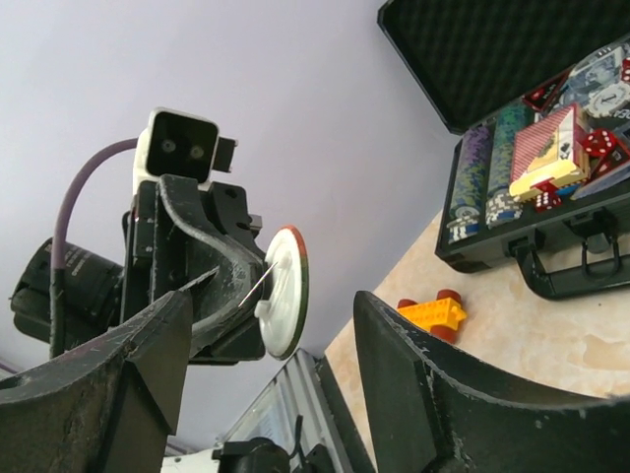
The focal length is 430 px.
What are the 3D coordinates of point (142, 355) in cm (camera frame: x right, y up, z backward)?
(-3.8, -2.6, -9.1)

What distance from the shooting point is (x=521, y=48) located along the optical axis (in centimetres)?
53.3

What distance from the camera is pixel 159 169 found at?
0.259 metres

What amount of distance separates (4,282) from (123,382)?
2.230ft

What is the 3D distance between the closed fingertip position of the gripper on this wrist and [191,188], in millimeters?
108

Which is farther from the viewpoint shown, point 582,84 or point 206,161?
point 582,84

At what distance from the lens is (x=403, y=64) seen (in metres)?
0.640

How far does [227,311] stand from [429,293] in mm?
453

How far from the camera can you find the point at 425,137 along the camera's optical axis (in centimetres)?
68.3

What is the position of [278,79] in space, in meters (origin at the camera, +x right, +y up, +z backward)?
(-0.054, 0.225, -0.609)

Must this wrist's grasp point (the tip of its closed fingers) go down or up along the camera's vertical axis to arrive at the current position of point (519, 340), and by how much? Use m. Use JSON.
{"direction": "down", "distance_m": 0.080}

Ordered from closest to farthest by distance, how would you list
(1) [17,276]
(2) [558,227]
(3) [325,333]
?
(2) [558,227] → (1) [17,276] → (3) [325,333]

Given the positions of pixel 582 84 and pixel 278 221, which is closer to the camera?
pixel 582 84

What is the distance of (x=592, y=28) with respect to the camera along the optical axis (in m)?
0.488

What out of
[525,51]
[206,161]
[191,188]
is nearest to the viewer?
[191,188]

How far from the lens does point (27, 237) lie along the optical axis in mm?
593

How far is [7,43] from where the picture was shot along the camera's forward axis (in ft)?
1.701

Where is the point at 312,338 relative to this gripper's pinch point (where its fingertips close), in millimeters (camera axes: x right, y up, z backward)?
(10, -158, -602)

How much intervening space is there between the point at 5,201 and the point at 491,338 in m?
0.656

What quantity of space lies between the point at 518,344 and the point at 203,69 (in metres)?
0.512

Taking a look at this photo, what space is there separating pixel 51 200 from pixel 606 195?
663 millimetres

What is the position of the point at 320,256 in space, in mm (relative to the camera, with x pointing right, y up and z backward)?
(7, -33, -707)

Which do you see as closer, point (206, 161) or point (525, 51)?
point (206, 161)

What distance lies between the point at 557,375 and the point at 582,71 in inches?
12.76

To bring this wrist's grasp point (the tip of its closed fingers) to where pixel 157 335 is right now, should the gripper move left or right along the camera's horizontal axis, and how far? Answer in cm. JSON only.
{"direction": "left", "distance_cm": 2.3}

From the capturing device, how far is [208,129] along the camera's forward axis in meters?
0.268

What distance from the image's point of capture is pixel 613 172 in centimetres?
38.1
